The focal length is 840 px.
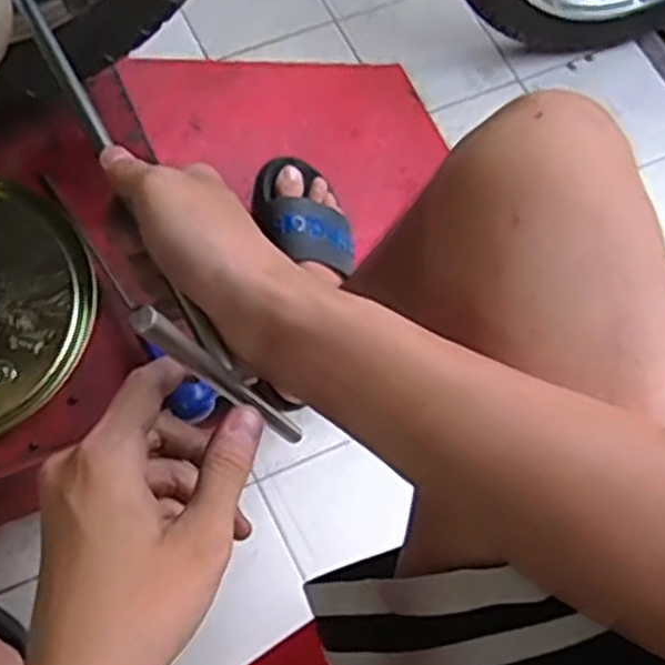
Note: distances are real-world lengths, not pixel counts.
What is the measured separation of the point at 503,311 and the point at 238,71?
2.593 ft

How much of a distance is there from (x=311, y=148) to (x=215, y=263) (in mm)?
773

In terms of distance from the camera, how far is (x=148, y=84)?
102.6 cm

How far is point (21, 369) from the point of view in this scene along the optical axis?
678 mm

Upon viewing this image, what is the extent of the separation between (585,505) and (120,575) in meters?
0.19

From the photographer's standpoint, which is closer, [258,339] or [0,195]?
[258,339]

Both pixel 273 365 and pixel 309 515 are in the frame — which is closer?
pixel 273 365

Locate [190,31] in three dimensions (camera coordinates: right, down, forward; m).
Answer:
(-0.211, -0.432, 1.297)

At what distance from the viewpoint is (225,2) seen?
1.31 meters

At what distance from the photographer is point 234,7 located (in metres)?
1.32

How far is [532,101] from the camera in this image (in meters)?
0.44

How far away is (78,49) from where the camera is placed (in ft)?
2.37

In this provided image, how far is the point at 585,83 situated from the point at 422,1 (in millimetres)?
268

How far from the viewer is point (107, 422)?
1.041 ft

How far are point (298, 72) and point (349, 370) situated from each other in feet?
2.85

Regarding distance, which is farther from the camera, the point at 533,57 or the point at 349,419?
the point at 533,57

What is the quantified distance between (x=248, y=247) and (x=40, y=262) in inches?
16.33

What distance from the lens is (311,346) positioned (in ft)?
1.16

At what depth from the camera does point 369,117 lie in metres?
1.17

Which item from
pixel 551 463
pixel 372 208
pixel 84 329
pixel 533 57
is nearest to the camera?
pixel 551 463

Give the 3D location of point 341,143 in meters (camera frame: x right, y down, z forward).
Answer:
(0.009, -0.238, 1.135)

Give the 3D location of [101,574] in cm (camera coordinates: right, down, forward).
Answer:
(-8.1, 8.5, 28.2)

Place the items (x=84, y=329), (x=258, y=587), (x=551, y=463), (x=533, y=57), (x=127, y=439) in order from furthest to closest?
(x=533, y=57) > (x=258, y=587) > (x=84, y=329) > (x=551, y=463) > (x=127, y=439)
